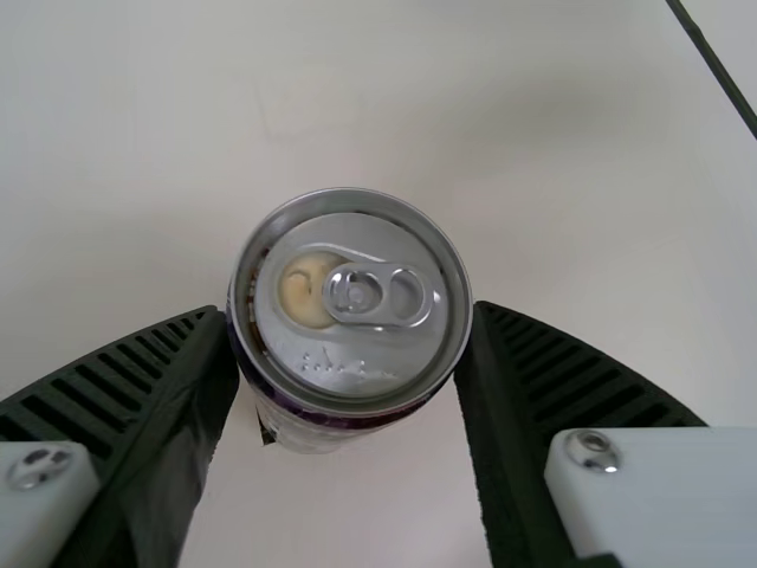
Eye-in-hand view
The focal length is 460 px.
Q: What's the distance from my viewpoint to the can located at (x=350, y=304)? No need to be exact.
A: Around 106 mm.
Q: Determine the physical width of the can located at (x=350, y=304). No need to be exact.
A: Probably around 58 mm.
